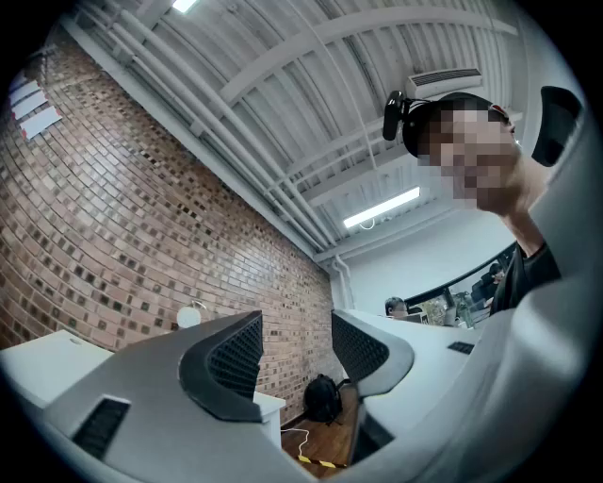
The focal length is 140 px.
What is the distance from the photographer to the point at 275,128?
4.820 feet

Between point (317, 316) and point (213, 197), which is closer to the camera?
point (213, 197)

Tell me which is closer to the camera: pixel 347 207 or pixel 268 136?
pixel 268 136

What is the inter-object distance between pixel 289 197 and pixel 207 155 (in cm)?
114.2

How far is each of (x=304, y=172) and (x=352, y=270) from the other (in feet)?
8.018

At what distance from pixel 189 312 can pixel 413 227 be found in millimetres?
3613

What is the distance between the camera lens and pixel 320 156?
1578mm

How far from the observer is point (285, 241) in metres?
2.175

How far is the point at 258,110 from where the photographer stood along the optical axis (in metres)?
1.278

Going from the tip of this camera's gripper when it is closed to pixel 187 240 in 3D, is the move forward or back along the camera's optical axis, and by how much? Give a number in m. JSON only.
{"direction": "forward", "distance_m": 0.759}

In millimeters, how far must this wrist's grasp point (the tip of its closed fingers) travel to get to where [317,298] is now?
2638

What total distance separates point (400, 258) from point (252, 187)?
322.0 centimetres

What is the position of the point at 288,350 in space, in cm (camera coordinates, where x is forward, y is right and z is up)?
(134.9, -9.9, -123.5)

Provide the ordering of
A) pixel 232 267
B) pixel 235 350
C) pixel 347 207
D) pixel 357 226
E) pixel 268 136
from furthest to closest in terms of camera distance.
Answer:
pixel 357 226, pixel 347 207, pixel 268 136, pixel 232 267, pixel 235 350

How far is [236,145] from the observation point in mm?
1207

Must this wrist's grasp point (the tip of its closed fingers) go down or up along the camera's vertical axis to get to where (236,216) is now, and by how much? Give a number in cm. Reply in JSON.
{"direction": "up", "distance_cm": 29.1}

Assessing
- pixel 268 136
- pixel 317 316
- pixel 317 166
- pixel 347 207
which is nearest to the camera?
pixel 268 136

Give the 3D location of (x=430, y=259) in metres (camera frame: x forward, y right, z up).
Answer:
(2.347, 2.778, -0.430)

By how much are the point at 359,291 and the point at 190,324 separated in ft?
10.219

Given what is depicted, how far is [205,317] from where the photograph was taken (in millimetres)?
788

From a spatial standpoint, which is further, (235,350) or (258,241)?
(258,241)

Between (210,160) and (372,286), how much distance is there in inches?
138.69

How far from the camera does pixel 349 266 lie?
10.830 ft

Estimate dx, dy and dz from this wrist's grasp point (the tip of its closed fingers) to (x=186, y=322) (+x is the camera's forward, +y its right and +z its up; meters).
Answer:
(0.450, -0.581, -0.372)

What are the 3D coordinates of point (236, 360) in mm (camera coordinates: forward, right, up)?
(60, -34, -67)

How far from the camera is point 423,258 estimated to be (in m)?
2.442

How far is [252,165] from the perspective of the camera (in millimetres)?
1403
